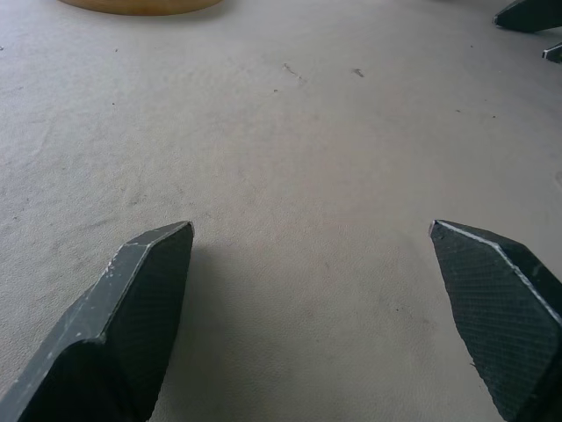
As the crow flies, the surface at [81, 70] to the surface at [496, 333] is 7.3 inches.
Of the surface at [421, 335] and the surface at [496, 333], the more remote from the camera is the surface at [421, 335].
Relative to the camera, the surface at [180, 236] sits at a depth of 3.6 inches.
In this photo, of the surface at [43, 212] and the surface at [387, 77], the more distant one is the surface at [387, 77].
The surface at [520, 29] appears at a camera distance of 10.5 inches.
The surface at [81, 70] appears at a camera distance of 6.2 inches.
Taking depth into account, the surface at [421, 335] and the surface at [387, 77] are 5.8 inches apart.
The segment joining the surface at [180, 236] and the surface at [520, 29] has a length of 12.3 inches.
